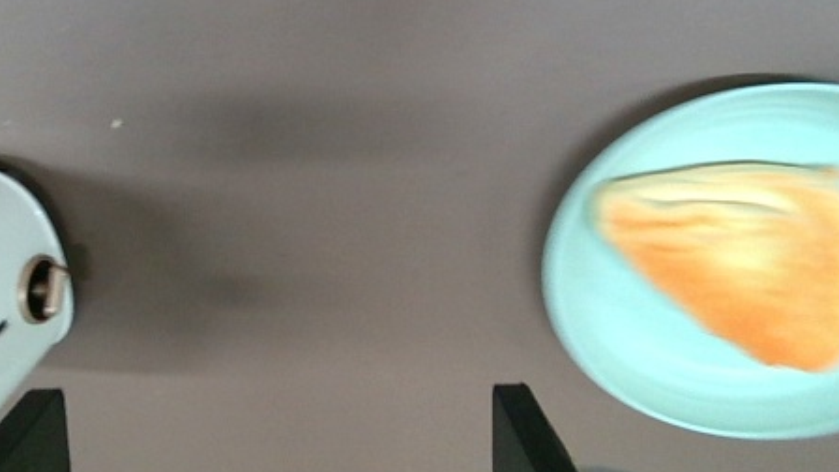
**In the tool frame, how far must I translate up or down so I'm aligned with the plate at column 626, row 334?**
Down 3.2 inches.

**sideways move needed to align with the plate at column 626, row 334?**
Right 6.5 inches.

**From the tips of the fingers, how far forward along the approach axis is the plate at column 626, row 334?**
About 8.7 inches.

